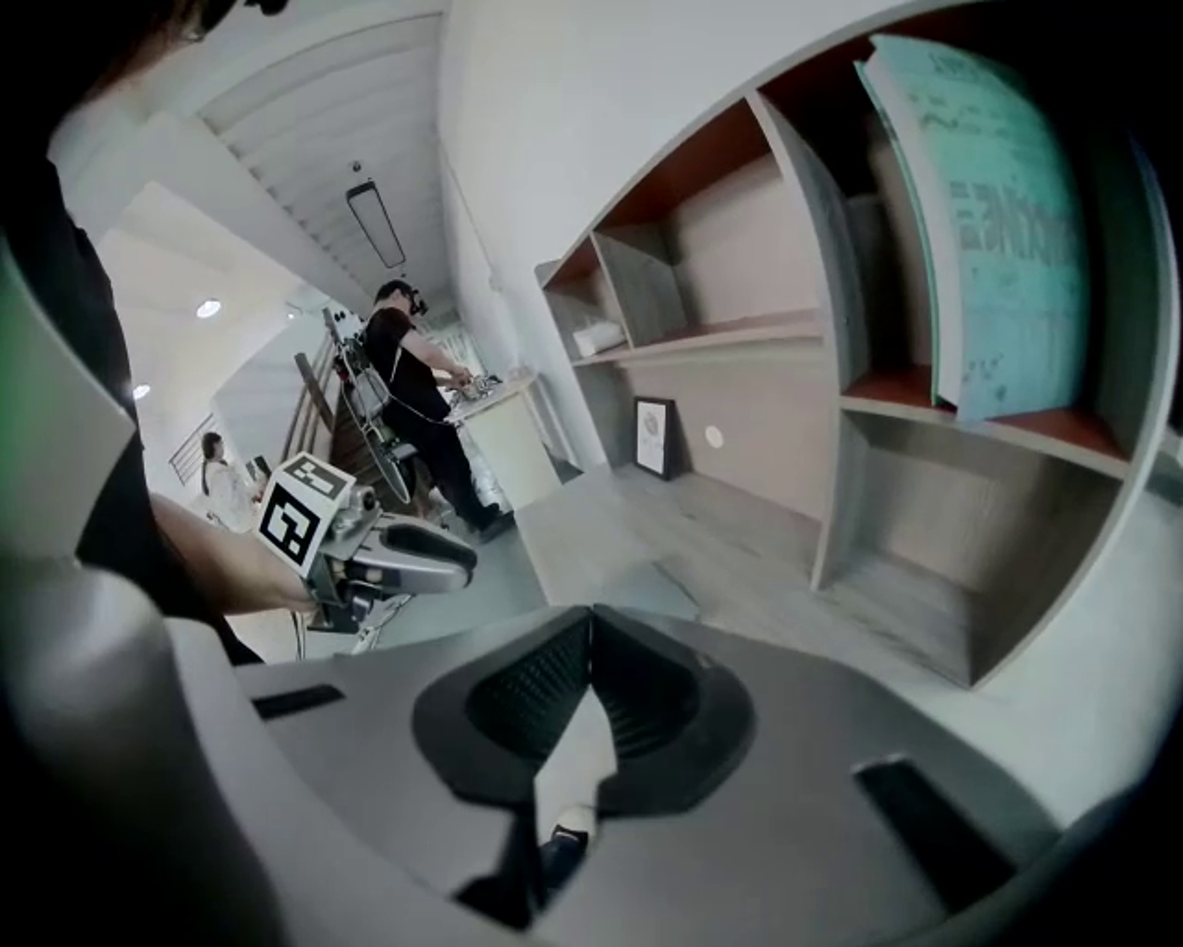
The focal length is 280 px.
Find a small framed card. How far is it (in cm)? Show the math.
Position in the image: (655, 418)
Opposite edges: (655, 398), (655, 474)
Apparent size = 474 - 398 = 76 px
Real size ≈ 19.7 cm
Distance = focal length * real size / apparent size = 280 * 19.7 / 76 = 72.6 cm
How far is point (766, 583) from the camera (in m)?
0.36
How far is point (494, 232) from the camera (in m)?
1.04
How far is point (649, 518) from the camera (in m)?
0.60
